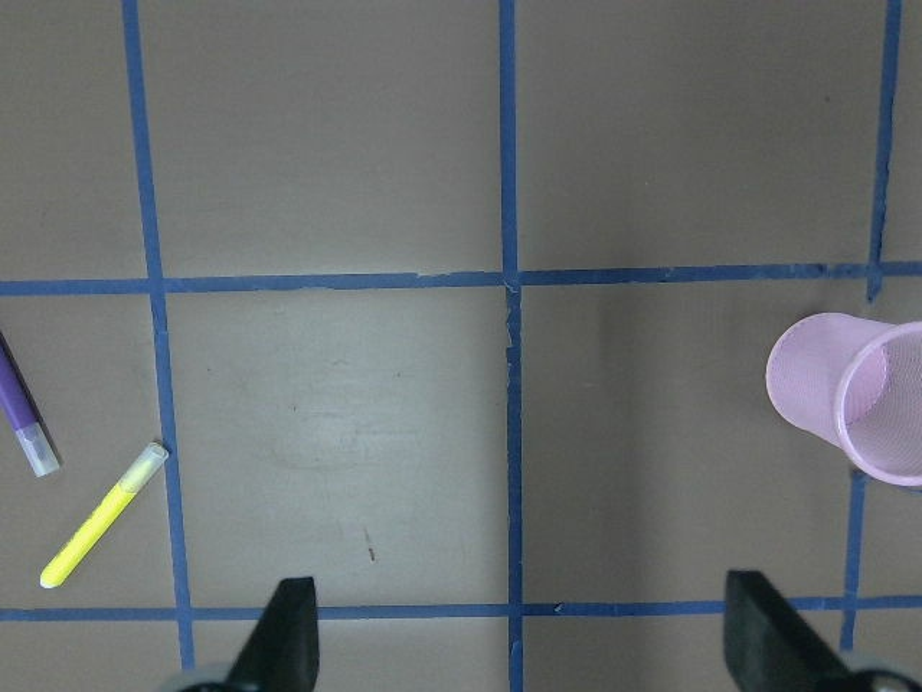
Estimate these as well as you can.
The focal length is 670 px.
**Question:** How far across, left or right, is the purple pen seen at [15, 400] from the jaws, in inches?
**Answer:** 12.7 in to the left

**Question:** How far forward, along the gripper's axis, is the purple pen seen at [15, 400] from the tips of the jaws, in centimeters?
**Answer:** 29.2 cm

